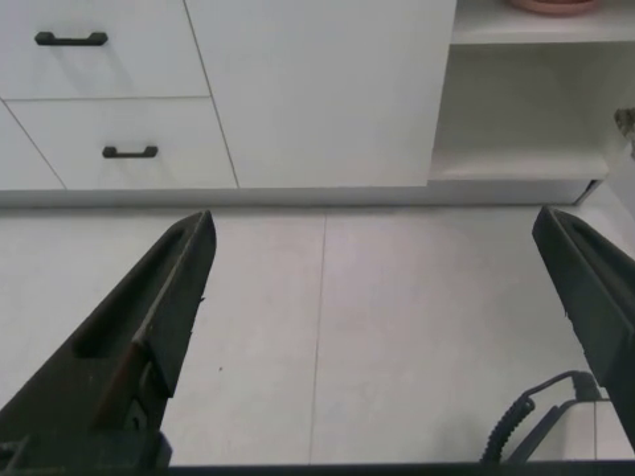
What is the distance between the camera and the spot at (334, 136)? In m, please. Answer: Depth: 0.760 meters.
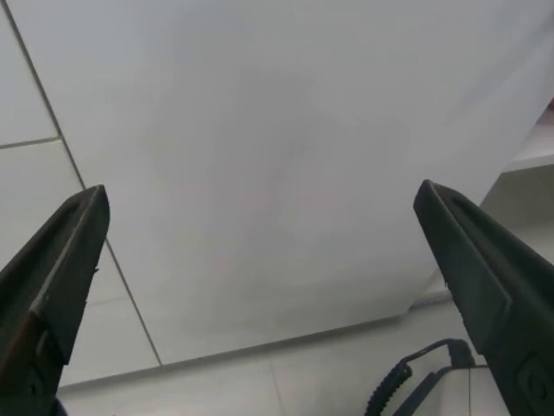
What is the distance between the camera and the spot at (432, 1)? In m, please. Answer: Depth: 0.237 meters.
